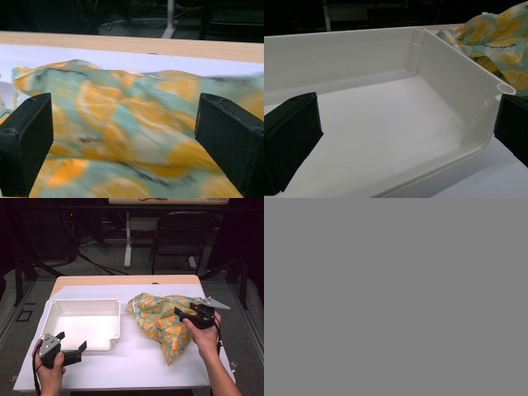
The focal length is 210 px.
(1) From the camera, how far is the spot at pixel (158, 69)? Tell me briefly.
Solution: The spot at pixel (158, 69) is at a depth of 37 cm.
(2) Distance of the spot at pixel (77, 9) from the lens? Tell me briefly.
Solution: From where the picture was taken, the spot at pixel (77, 9) is about 155 cm away.
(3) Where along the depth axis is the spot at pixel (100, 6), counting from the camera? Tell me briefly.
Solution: Relative to the camera, the spot at pixel (100, 6) sits at a depth of 187 cm.
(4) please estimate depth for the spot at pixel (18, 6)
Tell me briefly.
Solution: In camera coordinates, the spot at pixel (18, 6) has a depth of 135 cm.
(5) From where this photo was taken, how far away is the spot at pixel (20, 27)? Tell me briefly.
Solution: The z-distance from the camera to the spot at pixel (20, 27) is 142 cm.
